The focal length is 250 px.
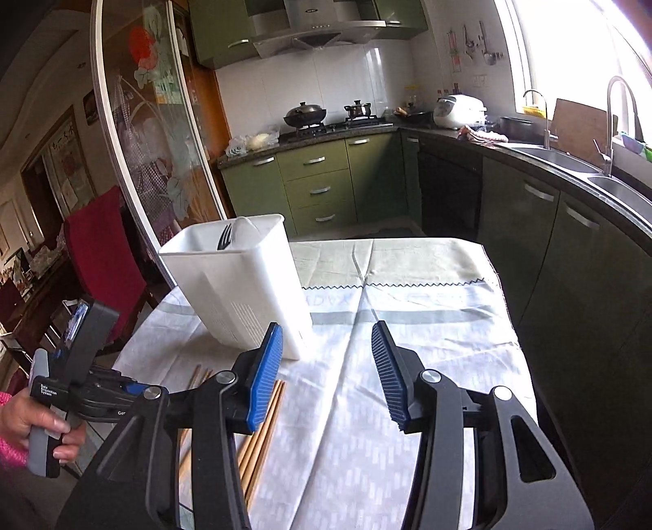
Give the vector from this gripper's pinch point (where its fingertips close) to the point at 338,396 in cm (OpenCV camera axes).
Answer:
(1.3, 9.4, 10.5)

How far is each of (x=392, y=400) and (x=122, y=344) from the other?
4.141ft

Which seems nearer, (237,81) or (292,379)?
(292,379)

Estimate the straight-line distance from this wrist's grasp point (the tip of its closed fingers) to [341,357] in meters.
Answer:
0.159

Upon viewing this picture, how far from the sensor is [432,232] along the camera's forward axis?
1.504 m

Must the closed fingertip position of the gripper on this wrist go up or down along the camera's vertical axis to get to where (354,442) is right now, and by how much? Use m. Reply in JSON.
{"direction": "down", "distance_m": 0.123}

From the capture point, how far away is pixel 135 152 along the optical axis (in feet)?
2.259

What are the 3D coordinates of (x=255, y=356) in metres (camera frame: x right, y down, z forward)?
(-0.027, 0.034, 0.091)

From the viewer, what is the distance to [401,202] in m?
1.821

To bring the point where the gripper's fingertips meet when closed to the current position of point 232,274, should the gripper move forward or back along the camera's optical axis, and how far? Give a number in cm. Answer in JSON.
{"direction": "forward", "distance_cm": 8.0}

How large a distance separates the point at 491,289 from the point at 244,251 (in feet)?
1.057

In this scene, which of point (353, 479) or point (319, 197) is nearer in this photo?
point (353, 479)

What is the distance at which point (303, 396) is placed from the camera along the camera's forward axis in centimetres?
24.2

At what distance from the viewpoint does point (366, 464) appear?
17.0 cm

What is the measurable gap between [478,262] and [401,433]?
29.2 centimetres

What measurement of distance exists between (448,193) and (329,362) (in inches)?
46.46

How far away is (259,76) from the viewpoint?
1604 millimetres

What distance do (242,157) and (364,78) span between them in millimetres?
1277

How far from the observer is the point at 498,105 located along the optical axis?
1004 millimetres

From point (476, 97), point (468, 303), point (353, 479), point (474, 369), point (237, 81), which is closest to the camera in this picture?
point (353, 479)

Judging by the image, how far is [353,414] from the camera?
21.5 centimetres

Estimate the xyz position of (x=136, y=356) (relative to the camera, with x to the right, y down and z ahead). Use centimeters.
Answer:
(-32.2, 14.9, 32.4)

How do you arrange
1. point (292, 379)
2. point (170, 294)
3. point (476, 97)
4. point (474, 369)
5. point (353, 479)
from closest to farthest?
1. point (353, 479)
2. point (474, 369)
3. point (292, 379)
4. point (170, 294)
5. point (476, 97)

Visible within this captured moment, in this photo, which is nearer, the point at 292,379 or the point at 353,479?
the point at 353,479

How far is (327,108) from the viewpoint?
6.001 feet

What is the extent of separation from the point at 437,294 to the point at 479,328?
0.264 ft

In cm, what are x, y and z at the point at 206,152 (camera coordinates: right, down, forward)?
(-75.7, -75.4, 137.6)
